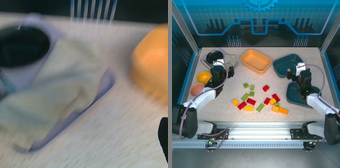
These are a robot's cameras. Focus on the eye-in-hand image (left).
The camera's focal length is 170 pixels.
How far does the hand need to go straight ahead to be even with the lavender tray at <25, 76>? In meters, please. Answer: 0.217 meters
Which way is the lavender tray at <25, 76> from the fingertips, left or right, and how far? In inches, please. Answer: left by 4.2 inches
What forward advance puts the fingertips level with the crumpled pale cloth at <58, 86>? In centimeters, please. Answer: 15.4 centimeters
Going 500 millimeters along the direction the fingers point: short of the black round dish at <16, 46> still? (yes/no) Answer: no
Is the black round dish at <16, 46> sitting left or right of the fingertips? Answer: left
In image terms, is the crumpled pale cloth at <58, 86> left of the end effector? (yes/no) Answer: yes
